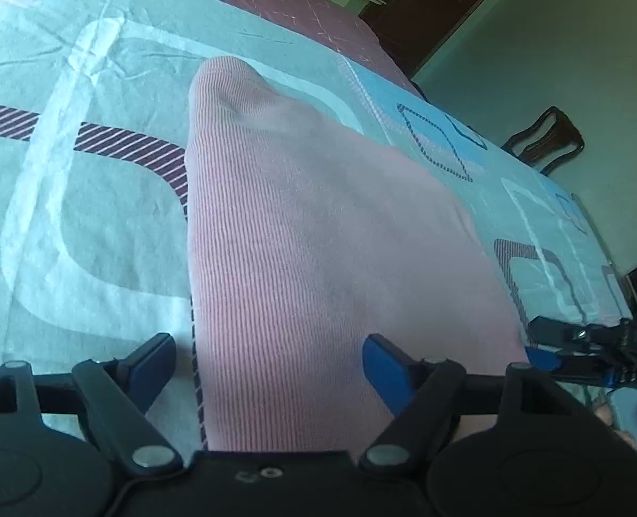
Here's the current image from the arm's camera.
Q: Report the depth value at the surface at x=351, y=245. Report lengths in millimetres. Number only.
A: 193
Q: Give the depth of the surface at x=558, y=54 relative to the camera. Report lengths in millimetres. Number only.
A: 2225
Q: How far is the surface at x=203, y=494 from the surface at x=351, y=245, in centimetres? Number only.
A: 15.2
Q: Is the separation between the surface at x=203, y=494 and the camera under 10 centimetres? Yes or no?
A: yes
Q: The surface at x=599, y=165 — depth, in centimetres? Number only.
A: 199.1
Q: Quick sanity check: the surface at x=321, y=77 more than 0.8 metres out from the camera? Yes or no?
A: no
